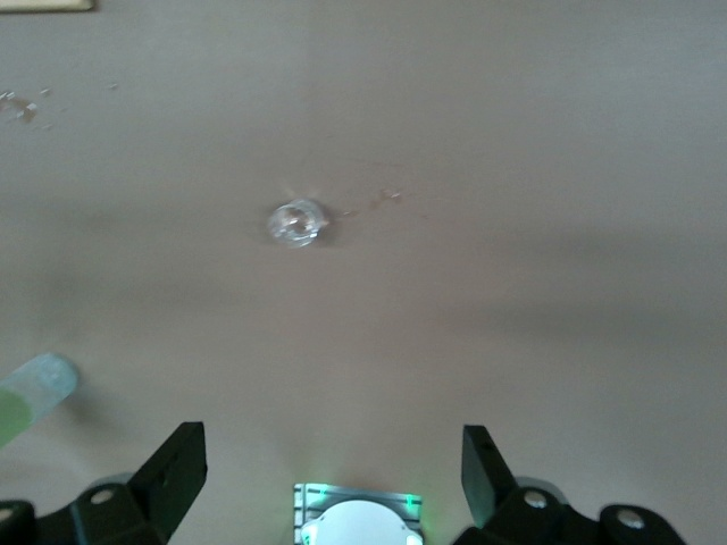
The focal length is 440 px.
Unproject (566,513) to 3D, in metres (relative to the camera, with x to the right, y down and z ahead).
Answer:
(0.046, 0.056, 0.101)

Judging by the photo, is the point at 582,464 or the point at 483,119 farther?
the point at 582,464

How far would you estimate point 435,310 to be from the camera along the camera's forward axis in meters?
0.558

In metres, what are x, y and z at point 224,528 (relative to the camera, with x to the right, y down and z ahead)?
(-0.235, 0.420, 0.719)

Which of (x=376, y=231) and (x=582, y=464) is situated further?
(x=582, y=464)

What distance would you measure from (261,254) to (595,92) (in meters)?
0.420

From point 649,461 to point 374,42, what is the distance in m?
0.653

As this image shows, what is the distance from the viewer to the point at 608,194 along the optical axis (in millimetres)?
494

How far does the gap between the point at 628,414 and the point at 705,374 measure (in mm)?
106

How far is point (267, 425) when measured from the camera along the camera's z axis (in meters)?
0.641

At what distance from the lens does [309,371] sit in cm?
60.5

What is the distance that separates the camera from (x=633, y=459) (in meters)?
0.608

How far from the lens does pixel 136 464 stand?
2.255 feet

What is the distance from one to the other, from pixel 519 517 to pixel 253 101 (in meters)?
0.494

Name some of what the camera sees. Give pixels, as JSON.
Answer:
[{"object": "small clear glass", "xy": [295, 223]}]

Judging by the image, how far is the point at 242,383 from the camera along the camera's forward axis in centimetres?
62.0

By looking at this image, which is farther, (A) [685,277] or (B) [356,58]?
(A) [685,277]

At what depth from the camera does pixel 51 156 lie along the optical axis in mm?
533
